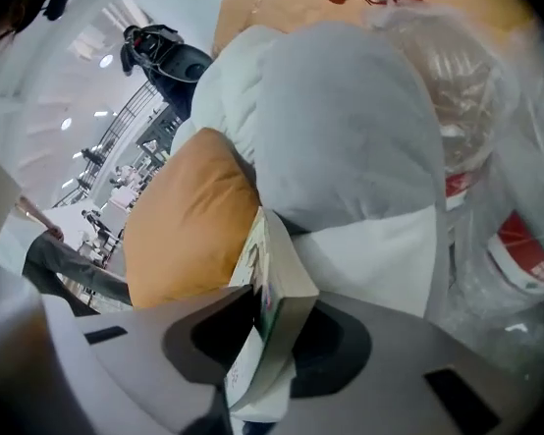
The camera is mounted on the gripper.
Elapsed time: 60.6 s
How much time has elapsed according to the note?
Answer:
60.6 seconds
how far away is the spot at pixel [147, 214] from the camera in this shot
Answer:
Roughly 0.306 m
I'd like the distance from the camera to the orange pillow at [192, 226].
Answer:
Roughly 0.240 m
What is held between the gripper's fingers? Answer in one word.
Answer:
Book
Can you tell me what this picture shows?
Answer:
A gripper holds a book in front of orange, grey and white pillows, with clear plastic packaging on the right and a large bright indoor space with people in the background.
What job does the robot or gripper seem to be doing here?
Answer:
It seems to be picking up or moving a book near some pillows.
